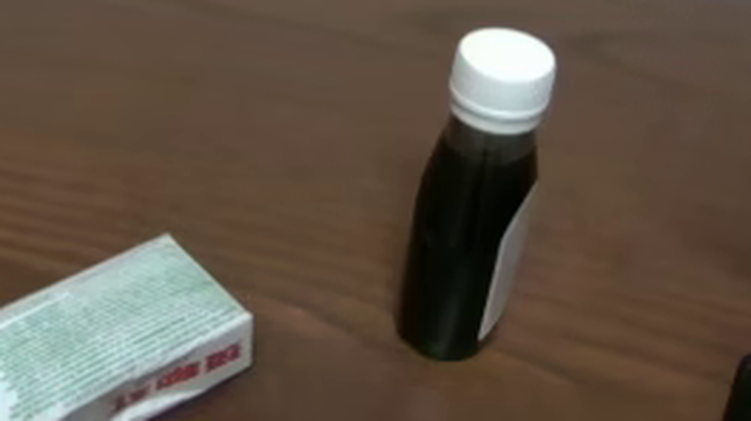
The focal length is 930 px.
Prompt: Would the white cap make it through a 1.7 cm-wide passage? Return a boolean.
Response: false

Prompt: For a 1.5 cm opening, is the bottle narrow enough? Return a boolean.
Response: false

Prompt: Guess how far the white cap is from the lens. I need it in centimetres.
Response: 27.2 cm

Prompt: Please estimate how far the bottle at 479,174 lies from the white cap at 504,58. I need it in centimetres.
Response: 3.7 cm

